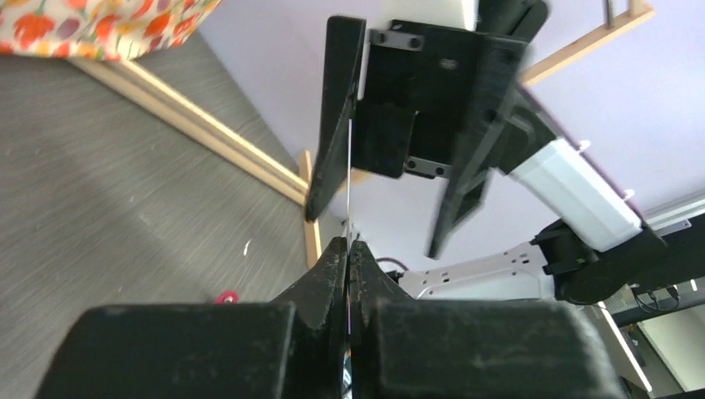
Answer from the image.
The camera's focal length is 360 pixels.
The point at (144, 151) is less than 0.3 meters from camera, true? Answer yes or no. No.
Could you tell me how far apart the point at (618, 107) and the point at (579, 55) really are? 0.168 meters.
From this vantage point, how far off is the point at (579, 55)? 0.538 meters.
Need the farther of the point at (618, 107) and the point at (456, 298) from the camera. The point at (618, 107).
